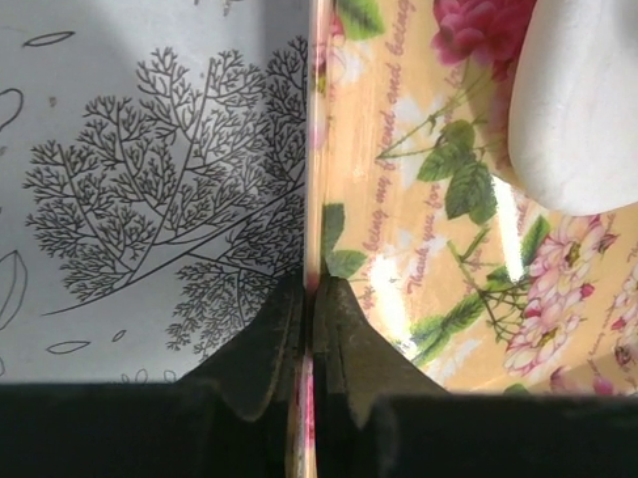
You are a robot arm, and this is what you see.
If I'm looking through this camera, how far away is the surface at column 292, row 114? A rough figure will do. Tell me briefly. Roughly 13 centimeters.
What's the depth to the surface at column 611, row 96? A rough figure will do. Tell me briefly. 14 centimeters.
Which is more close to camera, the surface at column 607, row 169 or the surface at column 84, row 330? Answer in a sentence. The nearer one is the surface at column 84, row 330.
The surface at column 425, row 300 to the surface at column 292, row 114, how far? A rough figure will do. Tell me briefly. Roughly 8 centimeters.
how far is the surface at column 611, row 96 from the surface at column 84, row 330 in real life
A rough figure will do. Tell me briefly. Just about 14 centimeters.
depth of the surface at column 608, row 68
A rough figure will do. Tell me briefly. 13 centimeters.
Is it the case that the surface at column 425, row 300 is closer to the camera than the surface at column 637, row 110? nope
